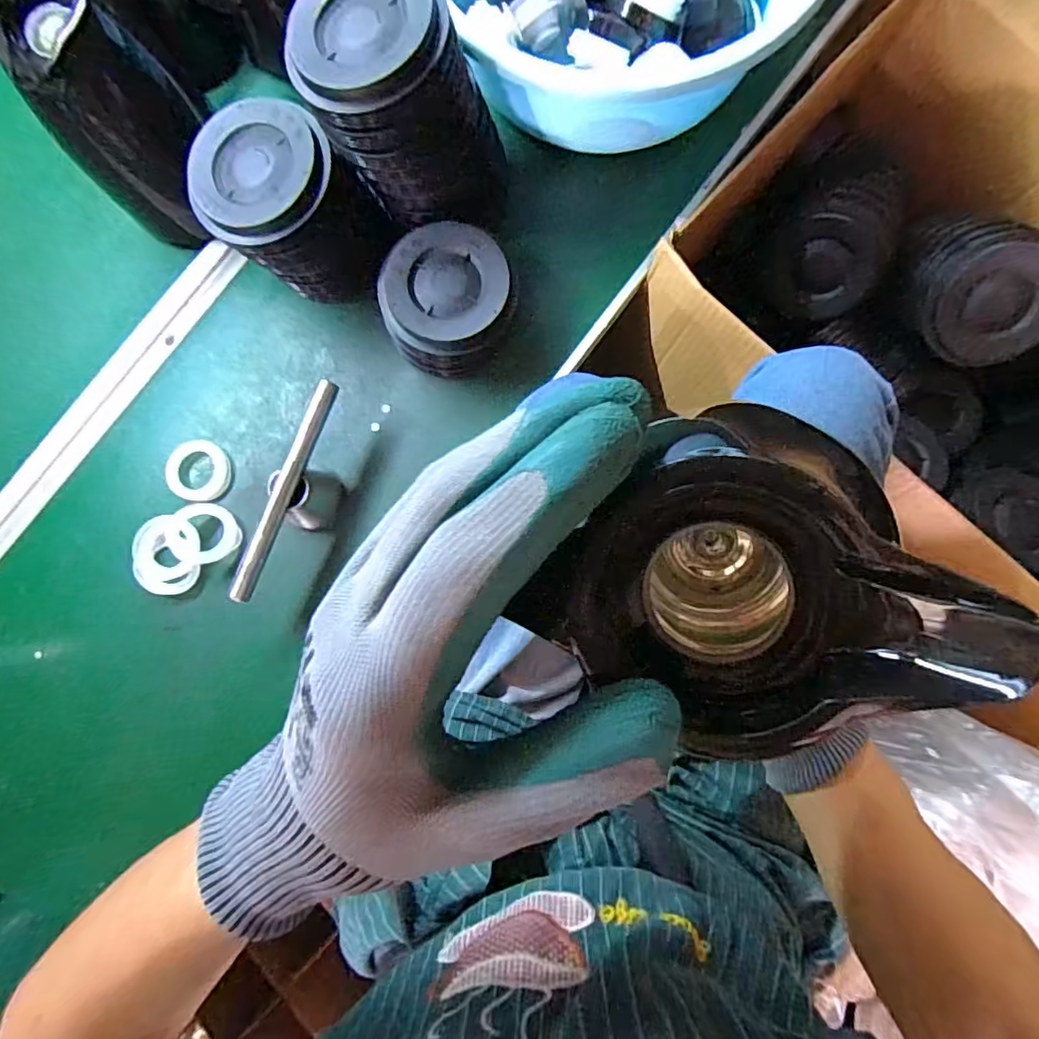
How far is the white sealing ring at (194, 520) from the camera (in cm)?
54.1
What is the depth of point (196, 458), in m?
0.550
